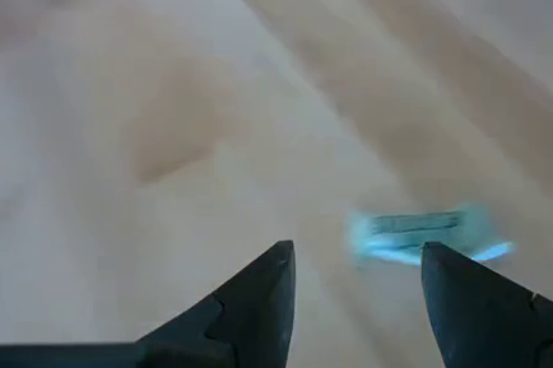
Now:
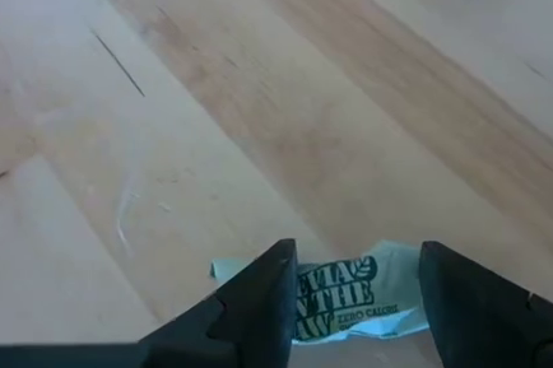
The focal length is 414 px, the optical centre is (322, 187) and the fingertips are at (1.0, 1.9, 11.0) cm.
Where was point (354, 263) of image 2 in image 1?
[440, 216]
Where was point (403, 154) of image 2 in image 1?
[476, 146]
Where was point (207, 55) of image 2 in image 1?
[334, 68]
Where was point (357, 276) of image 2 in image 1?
[439, 226]
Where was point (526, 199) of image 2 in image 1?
out of view
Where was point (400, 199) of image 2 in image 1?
[472, 178]
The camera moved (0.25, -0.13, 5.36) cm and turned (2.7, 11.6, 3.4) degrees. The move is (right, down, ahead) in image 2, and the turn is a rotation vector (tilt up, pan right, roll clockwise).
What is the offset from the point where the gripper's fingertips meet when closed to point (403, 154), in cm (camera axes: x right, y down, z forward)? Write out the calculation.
In image 1: (476, 146)
Lens distortion: small, but the parallax is too slight for a reliable depth
Estimated depth ≈ 12.5 cm
Right of the camera = (x − centre x) × depth ÷ focal length = (403 − 322) × 12.5 ÷ 414 = 2.4 cm
Down from the camera = (y − centre y) × depth ÷ focal length = (154 − 187) × 12.5 ÷ 414 = -1.0 cm
From the fingertips = (right, down, depth) − fingertips = (2.4, -1.0, 12.5) − (1.0, 1.9, 11.0) = (1.4, -2.9, 1.5) cm
Between the fingers? no
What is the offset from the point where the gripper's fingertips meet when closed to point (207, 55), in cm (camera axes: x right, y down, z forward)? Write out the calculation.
In image 1: (334, 68)
Lens distortion: small
Without the rotation = (334, 68) rotated by (-2.7, -11.6, -3.4) degrees = (243, 89)
Shift in x = 243 − 207 = 36 px
Pixels from centre = 243 − 322 = -79 px
Depth = (focal length × move right − pixels from centre × move ahead) ÷ shift = (414 × 0.25 − (-79) × 5.36) ÷ 36 = (103.5 − (-423.44)) ÷ 36 = 526.94 ÷ 36 = 14.6 cm
Right of the camera = (x − centre x) × depth ÷ focal length = (207 − 322) × 14.6 ÷ 414 = -4.1 cm
Down from the camera = (y − centre y) × depth ÷ focal length = (55 − 187) × 14.6 ÷ 414 = -4.7 cm
From the fingertips = (right, down, depth) − fingertips = (-4.1, -4.7, 14.6) − (1.0, 1.9, 11.0) = (-5.1, -6.6, 3.6) cm
Between the fingers? no
